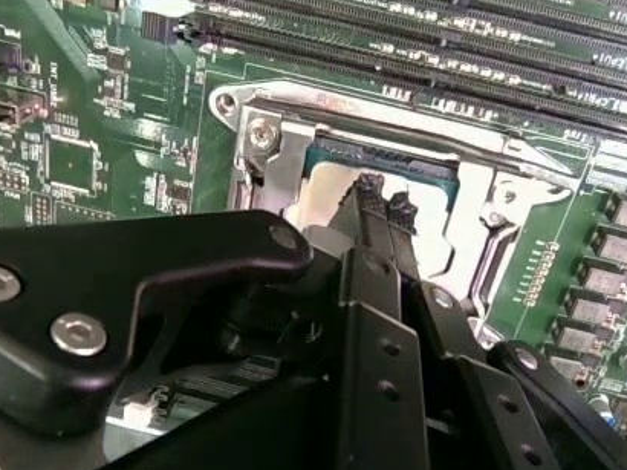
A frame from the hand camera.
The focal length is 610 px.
### Measured from the camera, is the surface at column 335, row 11 farther than the surface at column 83, row 342?
yep

### What's the z-distance of the surface at column 484, row 288 from the camera in centimeters?
17.8

### Tell me the distance from the camera to the surface at column 243, row 398. Use centimeters.
8.0

### Tell which is farther away: the surface at column 57, row 189 or the surface at column 416, row 466.
surface at column 57, row 189

### How much distance separates the camera from the surface at column 149, row 118 in centimeters?
17.7

